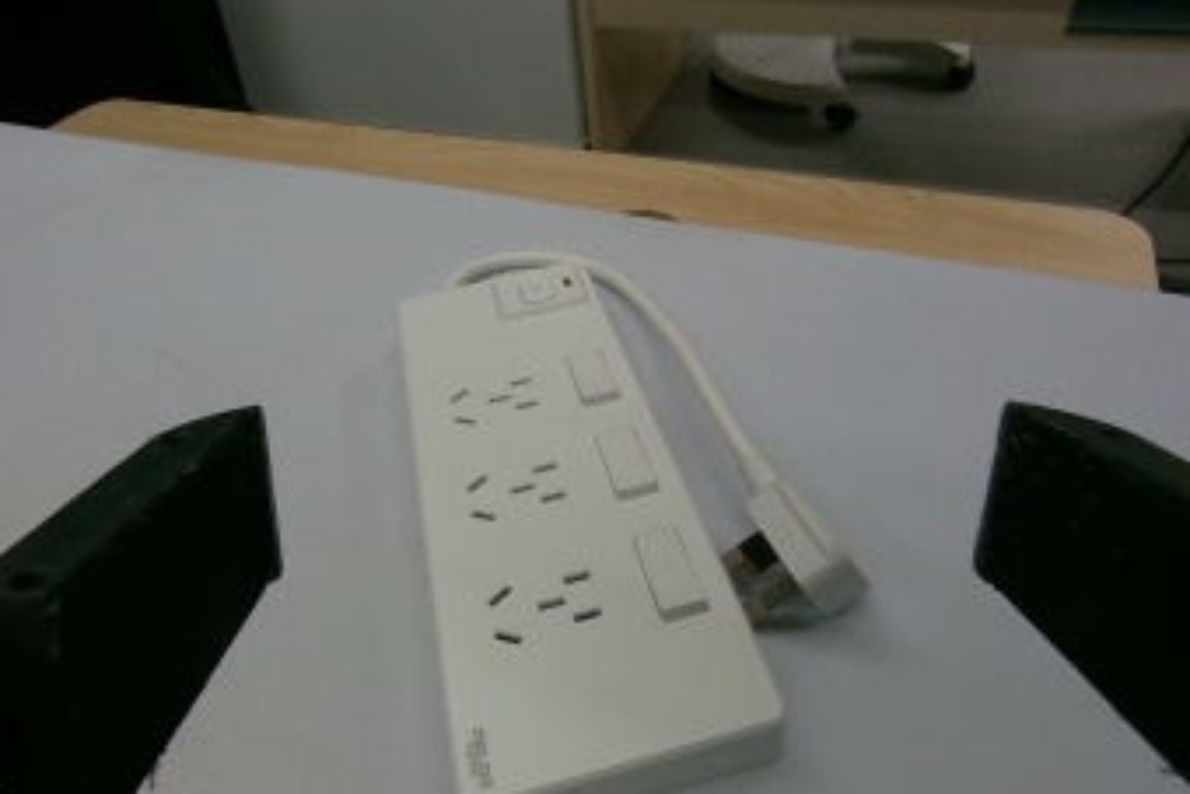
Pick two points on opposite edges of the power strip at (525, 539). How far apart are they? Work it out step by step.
Physical span ≈ 8.3 cm
Edge pixels: (430, 552), (697, 518)
Apparent span = √((697 − 430)² + (552 − 518)²) = 269 px
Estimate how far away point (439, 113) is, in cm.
169.0
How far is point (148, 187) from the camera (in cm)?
49.9
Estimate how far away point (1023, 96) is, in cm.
171.5
